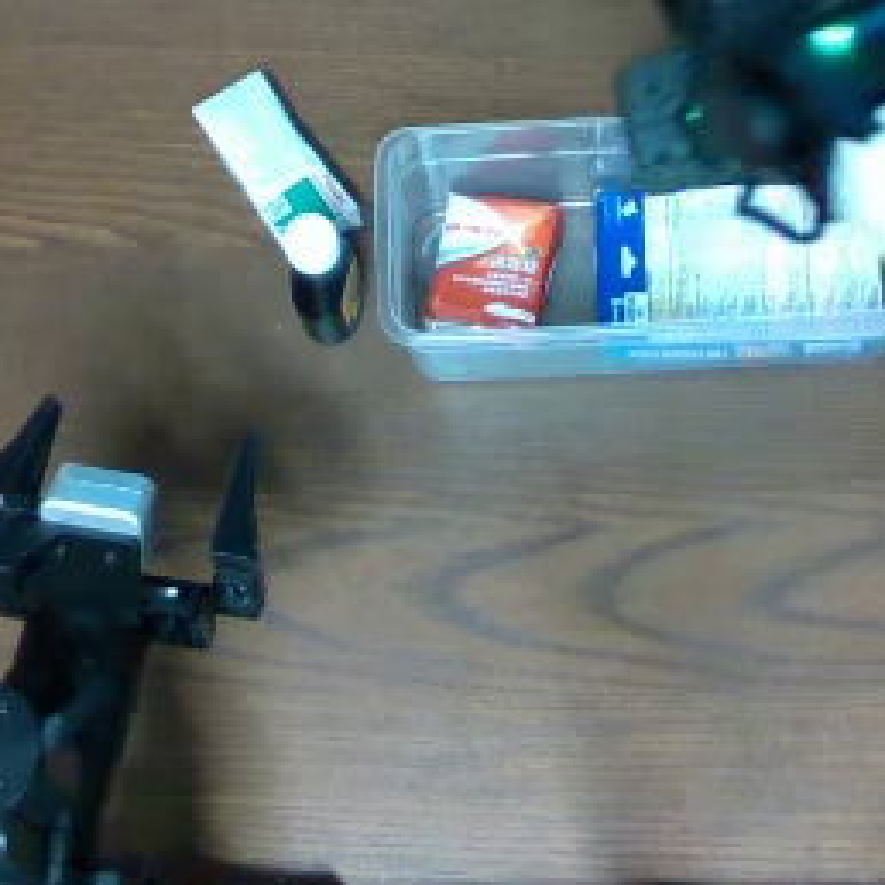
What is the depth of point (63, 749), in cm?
62.2
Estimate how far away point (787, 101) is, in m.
0.560
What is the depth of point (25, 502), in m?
0.751
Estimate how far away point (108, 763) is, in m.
0.678
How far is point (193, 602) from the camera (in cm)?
69.1
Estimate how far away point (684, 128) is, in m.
0.713
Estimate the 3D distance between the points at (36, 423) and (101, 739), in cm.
15.3
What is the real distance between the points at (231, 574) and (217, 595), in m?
0.019
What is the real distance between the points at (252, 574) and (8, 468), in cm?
12.2
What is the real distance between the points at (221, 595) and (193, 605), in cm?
3.5
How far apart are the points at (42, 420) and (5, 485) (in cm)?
4.5
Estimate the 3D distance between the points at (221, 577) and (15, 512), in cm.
11.2
